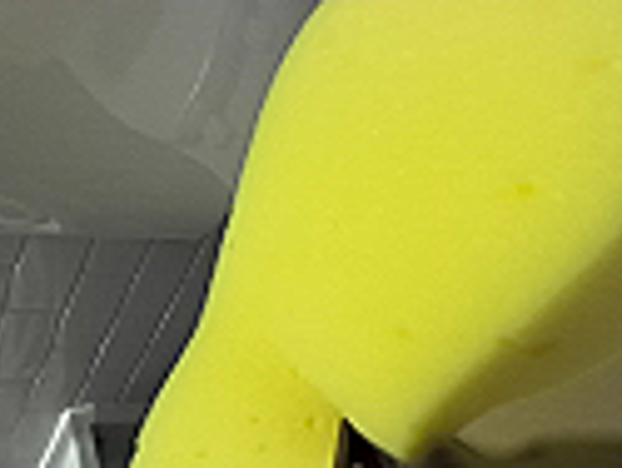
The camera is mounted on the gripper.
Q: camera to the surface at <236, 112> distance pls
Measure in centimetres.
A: Approx. 36.9 centimetres
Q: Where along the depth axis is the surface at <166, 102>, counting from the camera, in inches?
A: Approx. 13.6 inches
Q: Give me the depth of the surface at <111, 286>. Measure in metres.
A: Approx. 0.661 metres
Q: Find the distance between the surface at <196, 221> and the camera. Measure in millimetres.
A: Approx. 434 millimetres
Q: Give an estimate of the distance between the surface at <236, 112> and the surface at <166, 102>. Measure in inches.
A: Approx. 2.2 inches
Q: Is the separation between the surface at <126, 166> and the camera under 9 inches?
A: No
